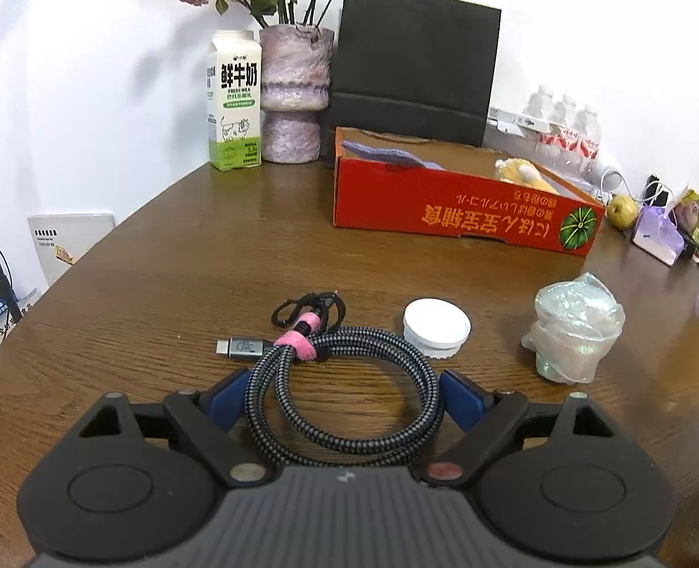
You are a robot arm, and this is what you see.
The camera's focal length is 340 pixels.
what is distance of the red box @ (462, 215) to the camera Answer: 32.9 centimetres
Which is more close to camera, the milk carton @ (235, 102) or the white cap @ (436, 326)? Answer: the white cap
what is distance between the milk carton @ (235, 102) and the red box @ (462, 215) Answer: 37.8 centimetres
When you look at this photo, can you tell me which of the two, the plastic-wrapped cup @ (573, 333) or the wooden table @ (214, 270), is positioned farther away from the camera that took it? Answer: the wooden table
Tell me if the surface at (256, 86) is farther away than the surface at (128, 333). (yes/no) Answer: yes
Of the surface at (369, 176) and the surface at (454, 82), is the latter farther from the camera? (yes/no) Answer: yes
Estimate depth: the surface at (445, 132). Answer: 50.2 centimetres
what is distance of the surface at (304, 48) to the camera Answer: 43.0 centimetres
